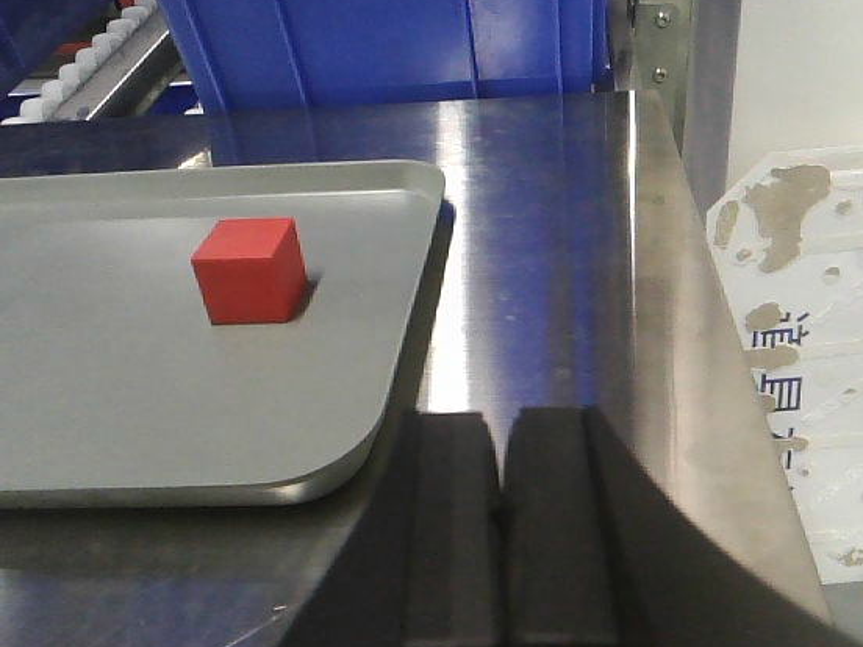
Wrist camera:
Which way should the camera turn, right or left, for the grey tray @ (136,403) to still be visible after whatever is at the centre of the current view has left the frame?
Left
Where would you grab the red block @ (247,263), its left or right side, to pull it out toward the nearest side edge of the image?
Left
